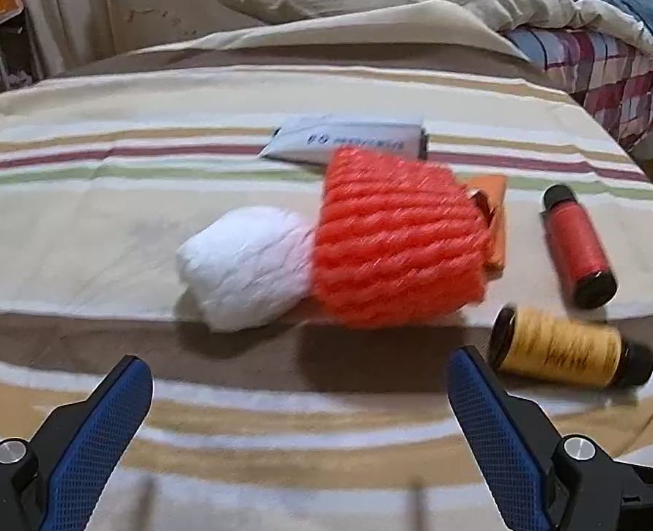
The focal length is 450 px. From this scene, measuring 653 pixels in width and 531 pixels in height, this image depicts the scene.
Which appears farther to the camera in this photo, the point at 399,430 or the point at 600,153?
the point at 600,153

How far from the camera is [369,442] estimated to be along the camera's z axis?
0.142 metres

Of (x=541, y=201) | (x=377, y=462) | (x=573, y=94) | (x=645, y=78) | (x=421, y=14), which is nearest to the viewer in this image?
(x=377, y=462)

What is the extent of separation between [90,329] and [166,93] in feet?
0.658

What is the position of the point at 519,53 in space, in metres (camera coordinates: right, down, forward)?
(0.176, -0.186, 0.345)

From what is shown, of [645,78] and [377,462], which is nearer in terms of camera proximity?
[377,462]

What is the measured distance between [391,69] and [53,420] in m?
0.332

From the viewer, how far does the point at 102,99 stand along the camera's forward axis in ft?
0.950

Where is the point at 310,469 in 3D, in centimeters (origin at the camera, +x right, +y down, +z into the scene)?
(-0.4, 6.6, 13.5)

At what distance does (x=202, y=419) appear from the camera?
14.3cm

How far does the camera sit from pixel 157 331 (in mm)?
165

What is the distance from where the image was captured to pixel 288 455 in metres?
0.137

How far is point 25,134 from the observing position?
0.259 meters

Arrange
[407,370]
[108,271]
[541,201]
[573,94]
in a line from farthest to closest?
[573,94]
[541,201]
[108,271]
[407,370]

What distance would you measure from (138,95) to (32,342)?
0.209m

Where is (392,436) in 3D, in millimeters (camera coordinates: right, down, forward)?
(23, 58, 143)

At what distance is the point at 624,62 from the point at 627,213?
2.518 feet

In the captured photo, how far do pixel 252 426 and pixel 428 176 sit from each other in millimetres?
109

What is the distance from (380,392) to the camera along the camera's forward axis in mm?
155

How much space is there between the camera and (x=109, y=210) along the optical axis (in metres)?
0.210

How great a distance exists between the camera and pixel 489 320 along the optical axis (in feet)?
0.582

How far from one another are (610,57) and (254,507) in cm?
90.7
